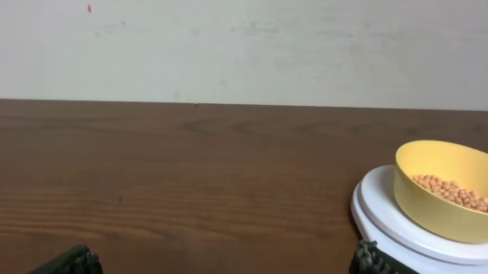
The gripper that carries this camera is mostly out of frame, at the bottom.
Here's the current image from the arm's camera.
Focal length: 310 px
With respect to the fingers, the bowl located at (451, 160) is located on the right.
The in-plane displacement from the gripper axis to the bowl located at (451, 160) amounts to 0.247 m to the right and 0.084 m down.
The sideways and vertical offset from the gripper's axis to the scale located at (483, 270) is 0.228 m to the right and 0.140 m down.
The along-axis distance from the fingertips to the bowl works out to 0.233 m.
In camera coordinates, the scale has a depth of 0.273 m.
